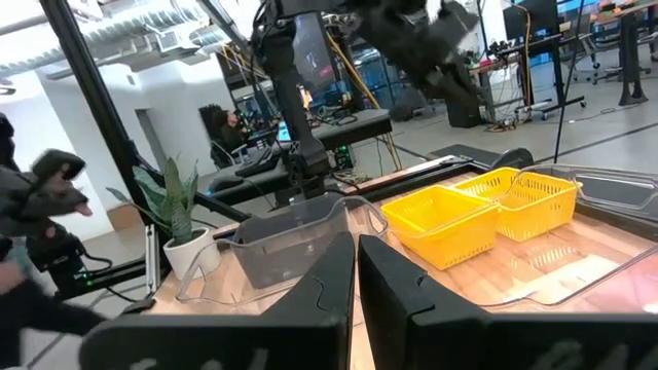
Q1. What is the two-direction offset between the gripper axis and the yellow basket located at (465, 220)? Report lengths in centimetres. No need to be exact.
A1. Right: 17 cm; down: 14 cm

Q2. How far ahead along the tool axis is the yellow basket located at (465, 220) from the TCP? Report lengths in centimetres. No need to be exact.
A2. 30 cm

